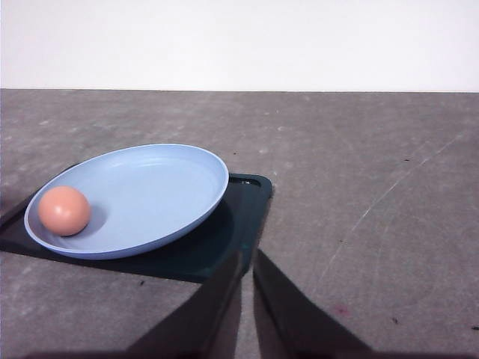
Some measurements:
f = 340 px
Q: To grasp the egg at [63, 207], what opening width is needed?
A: Probably around 5.0 centimeters.
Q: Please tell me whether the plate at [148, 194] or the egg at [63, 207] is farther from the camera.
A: The plate is the farther one.
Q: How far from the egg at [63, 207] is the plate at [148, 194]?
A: Roughly 9.1 centimeters.
